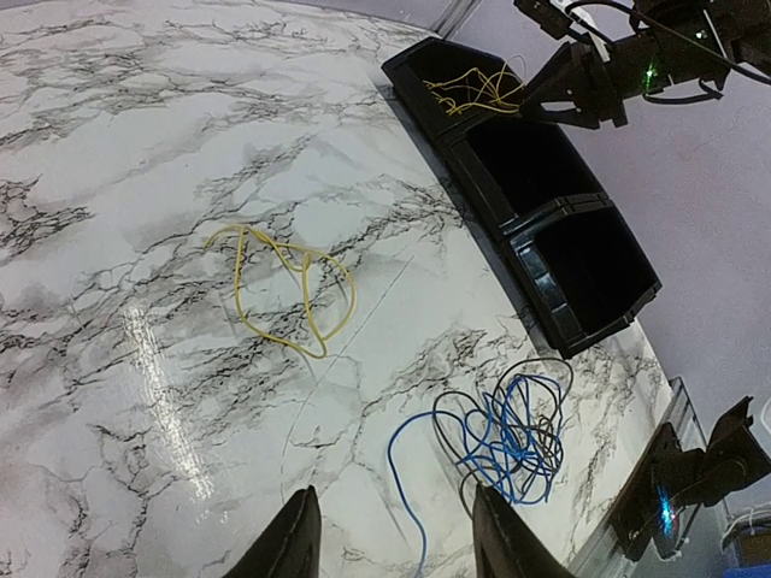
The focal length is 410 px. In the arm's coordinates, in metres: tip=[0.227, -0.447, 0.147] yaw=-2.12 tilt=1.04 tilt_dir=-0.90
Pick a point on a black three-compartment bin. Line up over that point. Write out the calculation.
Black three-compartment bin: at (574, 258)
Spot straight below the gripper: (271, 503)
Error right in the image ≈ 0.328 m
Error up in the image ≈ 0.267 m
Image right, in the arm's axes = (cos(yaw), sin(yaw)) = (cos(-2.12), sin(-2.12)) = (-0.522, -0.853)
Image up, in the arm's axes = (-sin(yaw), cos(yaw)) = (0.853, -0.522)
Move = error right × image right + error up × image up = 0.328 × (-0.522, -0.853) + 0.267 × (0.853, -0.522) = (0.057, -0.419) m
Goal = tip + move = (0.227, -0.447) + (0.057, -0.419) = (0.284, -0.866) m
Length of the move = √(0.057² + (-0.419)²) = 0.423 m
Lined up before moving (within 0.02 m)? 0.423 ≥ 0.02, so no
